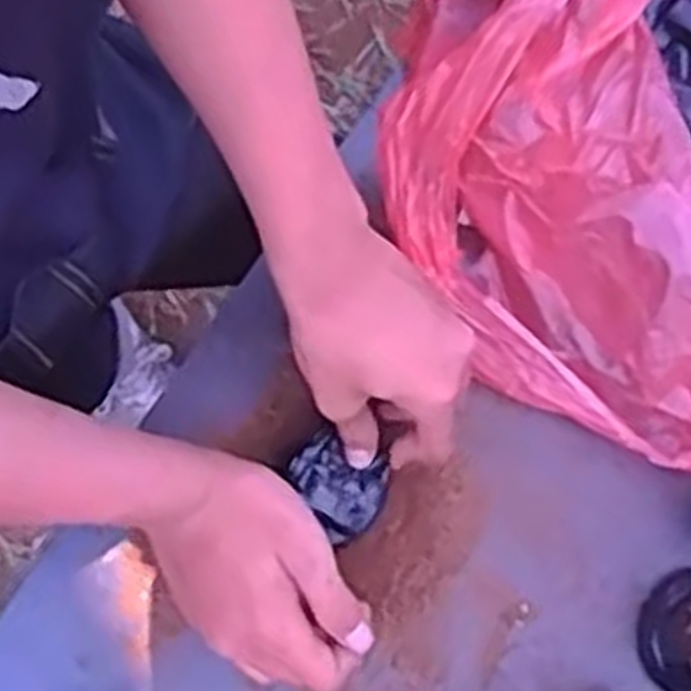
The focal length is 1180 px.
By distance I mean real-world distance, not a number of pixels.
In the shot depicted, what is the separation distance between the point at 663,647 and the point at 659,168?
23.8 cm

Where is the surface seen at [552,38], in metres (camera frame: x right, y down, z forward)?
(0.104, -0.155, 0.583)

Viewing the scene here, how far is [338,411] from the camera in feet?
1.833

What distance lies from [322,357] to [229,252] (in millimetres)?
303

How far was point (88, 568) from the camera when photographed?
63.7 centimetres

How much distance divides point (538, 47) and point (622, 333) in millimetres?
155

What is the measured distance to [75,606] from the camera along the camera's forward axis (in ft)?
2.079

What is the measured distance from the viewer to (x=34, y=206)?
18.91 inches

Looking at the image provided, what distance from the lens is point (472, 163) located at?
60.7cm

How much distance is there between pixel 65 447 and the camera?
48.3 cm

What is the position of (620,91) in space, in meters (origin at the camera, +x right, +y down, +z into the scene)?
(0.139, -0.128, 0.587)

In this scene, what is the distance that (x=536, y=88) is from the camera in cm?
59.2

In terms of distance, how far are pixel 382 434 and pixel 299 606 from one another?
4.07 inches

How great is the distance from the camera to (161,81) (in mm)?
679

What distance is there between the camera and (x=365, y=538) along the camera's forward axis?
2.084ft

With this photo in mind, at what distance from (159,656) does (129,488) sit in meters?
0.154

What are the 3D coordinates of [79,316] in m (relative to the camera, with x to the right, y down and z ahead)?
(-0.129, -0.014, 0.574)
